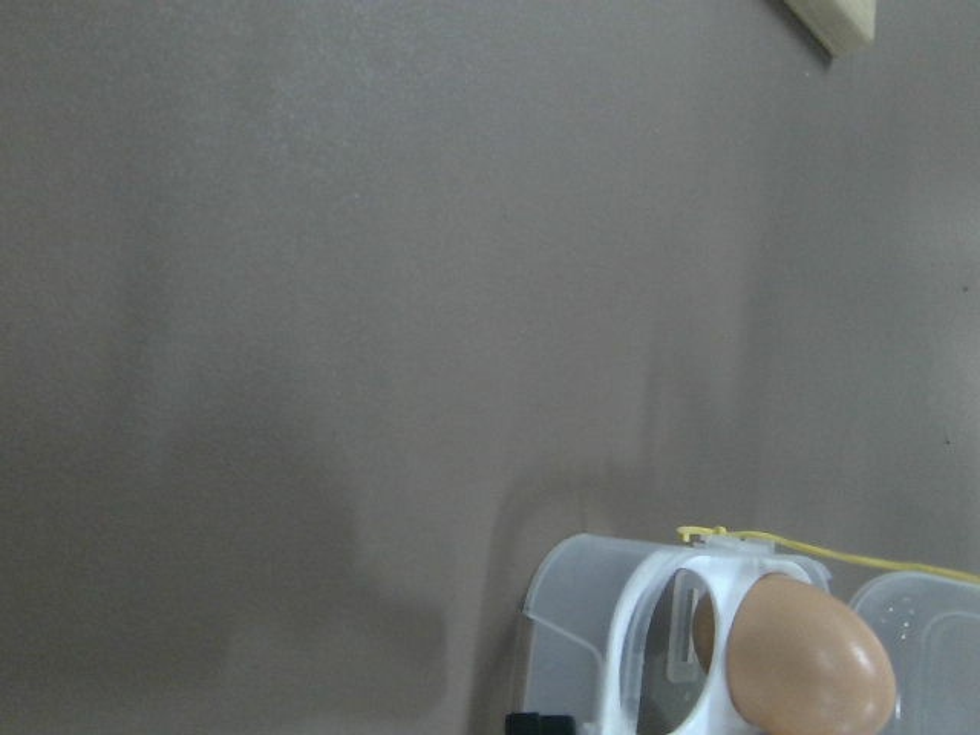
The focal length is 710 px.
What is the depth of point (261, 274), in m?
0.14
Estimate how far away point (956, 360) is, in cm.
41.4
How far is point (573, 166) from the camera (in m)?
0.20
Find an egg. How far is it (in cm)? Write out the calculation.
Position in the image: (807, 666)
Endpoints: (725, 654), (885, 654)
Size in the image = 885 - 725 = 160 px
Actual size ≈ 4.1 cm
Depth = focal length × actual size / size in the image = 710 × 4.1 / 160 = 18.2 cm
